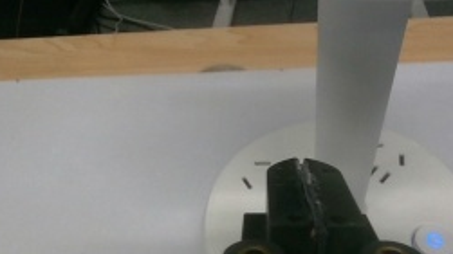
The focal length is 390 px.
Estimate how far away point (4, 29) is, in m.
1.369
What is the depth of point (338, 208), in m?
0.085
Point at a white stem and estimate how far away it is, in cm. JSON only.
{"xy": [361, 24], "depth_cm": 9.6}
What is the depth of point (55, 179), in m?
0.231
